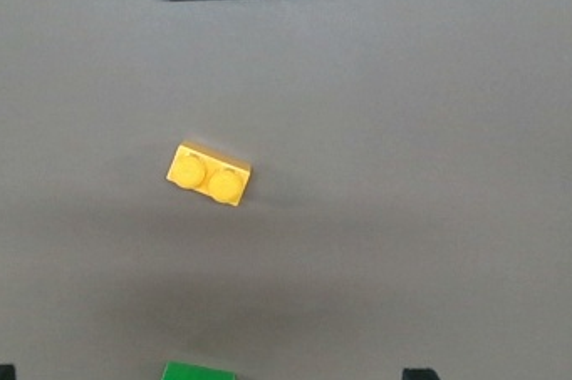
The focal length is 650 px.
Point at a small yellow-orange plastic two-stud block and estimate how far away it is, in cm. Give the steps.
Location: (202, 169)
Opposite edges: (173, 159), (245, 187)
Apparent size = √((245 - 173)² + (187 - 159)²) = 77 px
True size ≈ 6.2 cm
Distance from the camera = focal length · true size / apparent size = 650 · 6.2 / 77 = 52.3 cm
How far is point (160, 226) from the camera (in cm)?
57.4
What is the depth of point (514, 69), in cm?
55.8
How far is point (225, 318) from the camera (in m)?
0.584
